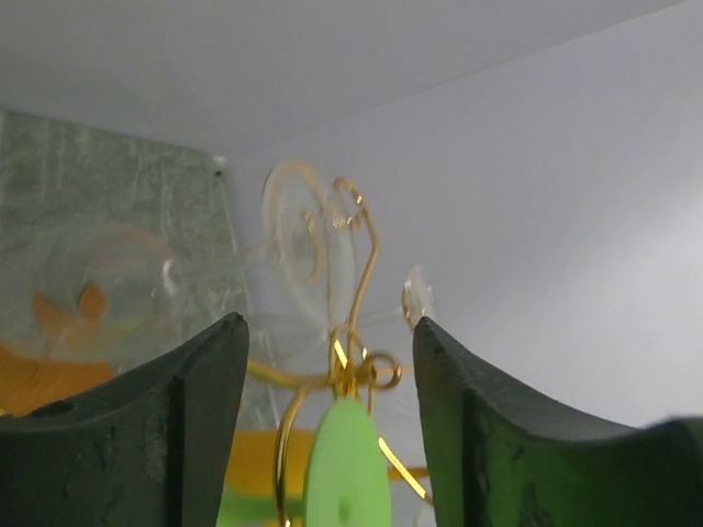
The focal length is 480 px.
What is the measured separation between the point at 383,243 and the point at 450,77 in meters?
0.25

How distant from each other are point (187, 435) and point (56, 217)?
17.79 inches

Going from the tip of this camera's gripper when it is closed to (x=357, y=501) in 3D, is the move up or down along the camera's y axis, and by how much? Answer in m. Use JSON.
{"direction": "down", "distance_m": 0.062}

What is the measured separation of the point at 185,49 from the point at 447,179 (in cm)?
38.3

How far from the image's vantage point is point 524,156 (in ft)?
2.07

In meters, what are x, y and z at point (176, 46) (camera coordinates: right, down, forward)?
(-0.153, -0.190, 0.412)

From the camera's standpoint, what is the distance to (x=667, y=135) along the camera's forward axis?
0.57 metres

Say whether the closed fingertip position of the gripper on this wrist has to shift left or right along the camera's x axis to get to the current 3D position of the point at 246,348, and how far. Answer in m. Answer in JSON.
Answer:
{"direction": "left", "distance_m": 0.025}

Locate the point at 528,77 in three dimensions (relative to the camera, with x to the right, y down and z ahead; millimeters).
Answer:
(232, -243, 619)

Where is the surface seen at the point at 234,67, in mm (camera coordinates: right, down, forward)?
(-118, -198, 477)

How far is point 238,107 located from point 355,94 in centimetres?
15.4

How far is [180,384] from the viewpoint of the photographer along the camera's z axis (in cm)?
8.9

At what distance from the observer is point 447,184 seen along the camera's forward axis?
0.67m

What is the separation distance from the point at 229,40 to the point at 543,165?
0.42m

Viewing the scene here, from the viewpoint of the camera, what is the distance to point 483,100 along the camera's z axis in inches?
25.24

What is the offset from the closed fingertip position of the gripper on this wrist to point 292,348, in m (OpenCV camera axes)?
(-0.091, 0.124, 0.642)

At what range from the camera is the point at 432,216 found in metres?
0.68

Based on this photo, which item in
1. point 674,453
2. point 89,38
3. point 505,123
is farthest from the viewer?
point 505,123

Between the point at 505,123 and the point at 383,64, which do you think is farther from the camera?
the point at 505,123

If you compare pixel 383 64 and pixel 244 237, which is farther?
pixel 244 237

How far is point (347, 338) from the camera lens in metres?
0.26

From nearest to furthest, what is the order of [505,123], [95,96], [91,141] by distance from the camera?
[95,96], [91,141], [505,123]

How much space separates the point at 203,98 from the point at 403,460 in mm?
586

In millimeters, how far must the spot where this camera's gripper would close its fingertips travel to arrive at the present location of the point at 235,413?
39

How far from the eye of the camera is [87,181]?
500mm

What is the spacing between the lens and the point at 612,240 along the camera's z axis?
1.985 feet

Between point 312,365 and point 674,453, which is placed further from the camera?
point 312,365
